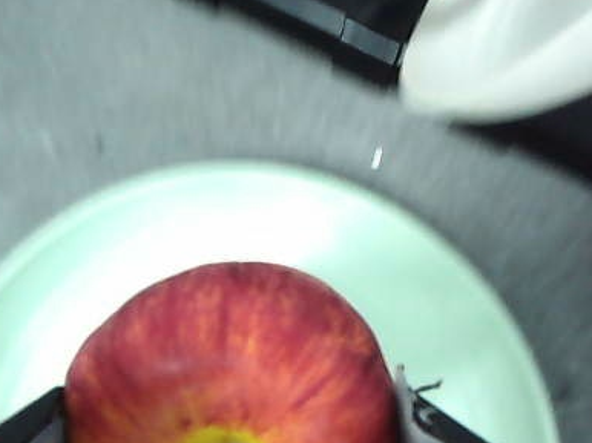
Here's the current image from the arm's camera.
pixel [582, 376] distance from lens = 24.7 cm
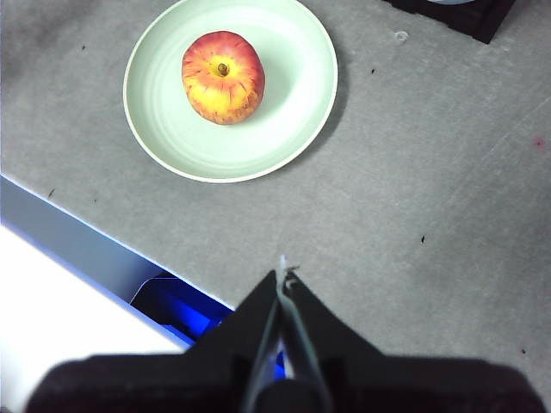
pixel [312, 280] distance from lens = 33.5 cm
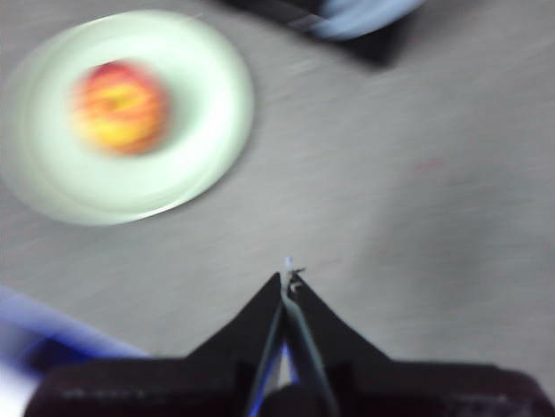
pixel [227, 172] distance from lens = 36.9 cm
